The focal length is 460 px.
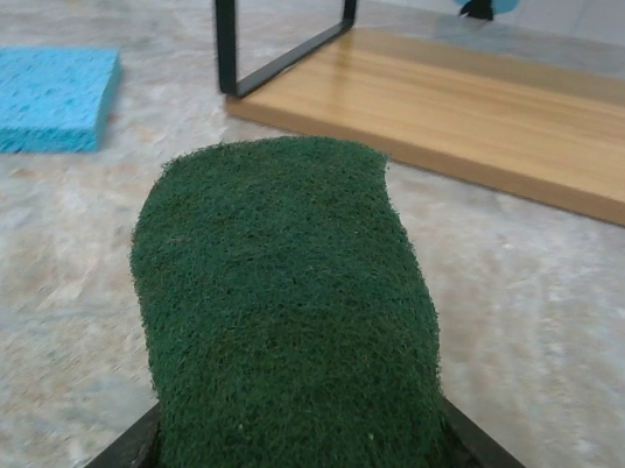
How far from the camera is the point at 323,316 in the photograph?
0.09 meters

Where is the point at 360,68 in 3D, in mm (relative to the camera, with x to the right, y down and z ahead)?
(33, -113, 315)

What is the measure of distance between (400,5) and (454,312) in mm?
492

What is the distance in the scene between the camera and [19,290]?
0.478ft

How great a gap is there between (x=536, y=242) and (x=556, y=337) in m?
0.05

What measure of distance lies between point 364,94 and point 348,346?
222mm

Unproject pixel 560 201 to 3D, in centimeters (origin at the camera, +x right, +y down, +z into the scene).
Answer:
(11.5, -1.5, 21.5)

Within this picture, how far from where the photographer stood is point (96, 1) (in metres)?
0.45

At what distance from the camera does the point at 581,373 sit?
142mm

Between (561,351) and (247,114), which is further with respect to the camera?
(247,114)

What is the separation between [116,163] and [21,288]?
84 mm

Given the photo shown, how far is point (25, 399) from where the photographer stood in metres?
0.12

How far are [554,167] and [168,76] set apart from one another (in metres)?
0.24

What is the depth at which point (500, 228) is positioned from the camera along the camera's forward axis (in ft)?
0.66

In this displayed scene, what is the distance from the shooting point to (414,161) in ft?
0.77

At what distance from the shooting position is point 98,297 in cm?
14.7

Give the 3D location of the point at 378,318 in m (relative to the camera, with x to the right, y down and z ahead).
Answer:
(0.013, 0.016, 0.087)

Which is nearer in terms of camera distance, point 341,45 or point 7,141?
point 7,141

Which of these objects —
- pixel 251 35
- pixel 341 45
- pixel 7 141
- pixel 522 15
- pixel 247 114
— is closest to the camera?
pixel 7 141

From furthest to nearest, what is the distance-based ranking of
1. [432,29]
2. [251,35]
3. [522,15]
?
[522,15] → [432,29] → [251,35]

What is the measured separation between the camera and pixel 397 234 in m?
0.11

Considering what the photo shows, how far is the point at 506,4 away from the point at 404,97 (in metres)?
0.37

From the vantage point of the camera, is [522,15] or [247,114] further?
[522,15]
